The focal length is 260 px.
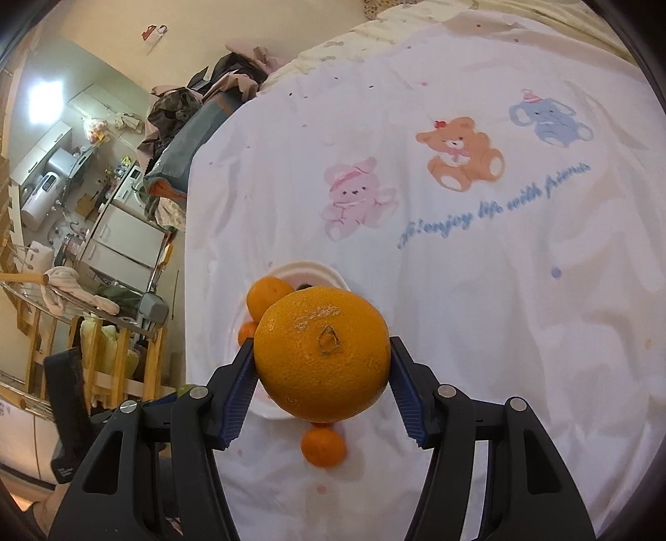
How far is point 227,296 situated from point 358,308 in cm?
33.0

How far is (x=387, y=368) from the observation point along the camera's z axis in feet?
0.321

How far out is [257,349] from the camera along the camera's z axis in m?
0.101

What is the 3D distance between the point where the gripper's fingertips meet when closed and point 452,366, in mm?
135

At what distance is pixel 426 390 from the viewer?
7.5 centimetres

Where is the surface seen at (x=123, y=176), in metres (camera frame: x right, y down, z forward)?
(-2.253, -1.132, 2.068)

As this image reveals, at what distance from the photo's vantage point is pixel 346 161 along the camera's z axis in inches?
15.09

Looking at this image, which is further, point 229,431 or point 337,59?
point 337,59

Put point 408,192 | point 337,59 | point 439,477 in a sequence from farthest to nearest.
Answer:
point 337,59, point 408,192, point 439,477

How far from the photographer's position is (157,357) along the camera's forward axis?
1.200 metres

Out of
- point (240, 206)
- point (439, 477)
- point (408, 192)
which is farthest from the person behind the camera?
point (240, 206)

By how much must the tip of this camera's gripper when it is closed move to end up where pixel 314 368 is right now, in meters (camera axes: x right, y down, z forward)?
(-0.004, -0.003, -0.039)

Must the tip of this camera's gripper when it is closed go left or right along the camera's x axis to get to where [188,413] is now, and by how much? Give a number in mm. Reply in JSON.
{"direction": "left", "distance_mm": 42}

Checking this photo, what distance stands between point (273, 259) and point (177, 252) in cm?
208.6

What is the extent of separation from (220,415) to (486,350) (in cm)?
20.7

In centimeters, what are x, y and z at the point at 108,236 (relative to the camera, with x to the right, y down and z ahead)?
(-204.8, -37.9, 179.0)

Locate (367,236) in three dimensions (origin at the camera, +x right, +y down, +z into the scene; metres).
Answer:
(0.054, -0.048, 0.306)

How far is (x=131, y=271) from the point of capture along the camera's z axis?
1959 mm

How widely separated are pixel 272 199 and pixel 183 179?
0.245 m

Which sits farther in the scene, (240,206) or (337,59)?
(337,59)

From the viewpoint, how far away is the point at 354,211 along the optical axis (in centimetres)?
33.5

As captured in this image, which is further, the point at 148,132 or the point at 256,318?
the point at 148,132

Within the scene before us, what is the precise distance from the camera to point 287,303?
108 millimetres

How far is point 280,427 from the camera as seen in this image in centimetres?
26.0

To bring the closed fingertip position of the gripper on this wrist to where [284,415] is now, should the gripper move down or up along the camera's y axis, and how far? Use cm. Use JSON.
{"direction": "down", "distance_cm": 10.8}

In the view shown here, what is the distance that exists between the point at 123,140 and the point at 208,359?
307.4 centimetres

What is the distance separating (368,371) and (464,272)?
17.8cm
